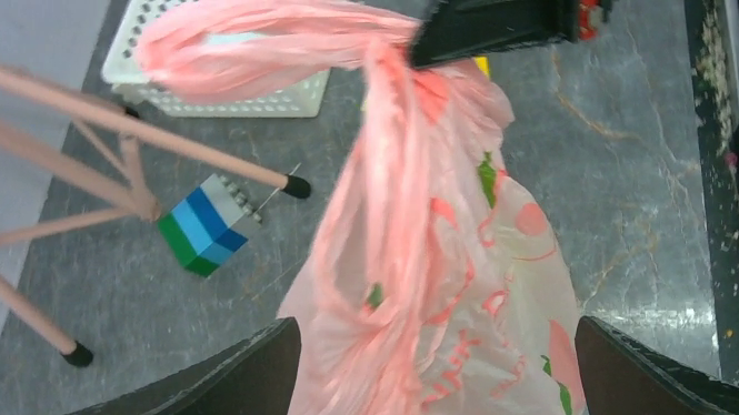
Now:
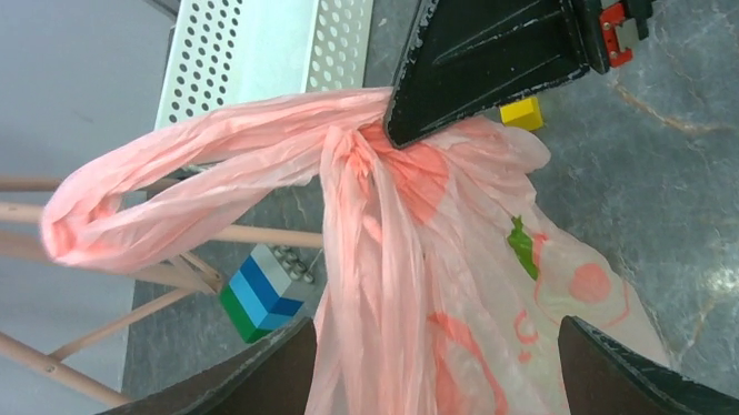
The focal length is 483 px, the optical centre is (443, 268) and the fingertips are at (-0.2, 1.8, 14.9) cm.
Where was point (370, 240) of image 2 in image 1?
[396, 121]
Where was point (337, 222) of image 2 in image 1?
[376, 103]
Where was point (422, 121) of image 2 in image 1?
[438, 51]
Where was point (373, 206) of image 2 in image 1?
[401, 100]
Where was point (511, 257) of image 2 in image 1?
[478, 183]
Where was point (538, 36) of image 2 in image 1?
[530, 8]
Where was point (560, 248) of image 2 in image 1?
[515, 185]
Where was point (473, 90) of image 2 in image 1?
[479, 37]
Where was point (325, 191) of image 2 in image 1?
[368, 81]
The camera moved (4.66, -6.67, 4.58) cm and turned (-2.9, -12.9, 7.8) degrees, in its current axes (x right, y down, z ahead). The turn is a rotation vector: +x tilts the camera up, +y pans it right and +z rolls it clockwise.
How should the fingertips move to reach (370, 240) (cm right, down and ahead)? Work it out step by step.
Same point in image 1: (396, 121)
Lens distortion: small
Corrected for the turn = (396, 121) rotated by (2.9, 12.9, -7.8) degrees = (483, 94)
Shift in y = 94 - 240 = -146 px
Pixels from centre = 94 - 268 = -174 px
Depth = (focal length * move down - pixels from centre * move ahead) / shift = (483 * (-6.67) - (-174) * 4.58) / (-146) = (-3221.61 - (-796.92)) / (-146) = -2424.69 / (-146) = 16.6 cm
Right of the camera = (x - centre x) * depth / focal length = (370 - 443) * 16.6 / 483 = -2.5 cm
Down from the camera = (y - centre y) * depth / focal length = (240 - 268) * 16.6 / 483 = -1.0 cm
Offset = (right, down, depth) - fingertips = (-2.5, -1.0, 16.6) - (-0.2, 1.8, 14.9) = (-2.3, -2.8, 1.7) cm
Would closing now pinch that exact spot? no
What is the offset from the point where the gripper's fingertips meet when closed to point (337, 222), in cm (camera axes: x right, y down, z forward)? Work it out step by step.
Same point in image 1: (376, 103)
Lens distortion: small
Corrected for the turn = (376, 103) rotated by (2.9, 12.9, -7.8) degrees = (461, 81)
Shift in y = 81 - 222 = -141 px
Pixels from centre = 81 - 268 = -187 px
Depth = (focal length * move down - pixels from centre * move ahead) / shift = (483 * (-6.67) - (-187) * 4.58) / (-141) = (-3221.61 - (-856.46)) / (-141) = -2365.15 / (-141) = 16.8 cm
Right of the camera = (x - centre x) * depth / focal length = (337 - 443) * 16.8 / 483 = -3.7 cm
Down from the camera = (y - centre y) * depth / focal length = (222 - 268) * 16.8 / 483 = -1.6 cm
Offset = (right, down, depth) - fingertips = (-3.7, -1.6, 16.8) - (-0.2, 1.8, 14.9) = (-3.5, -3.4, 1.9) cm
Would closing now pinch that exact spot? no
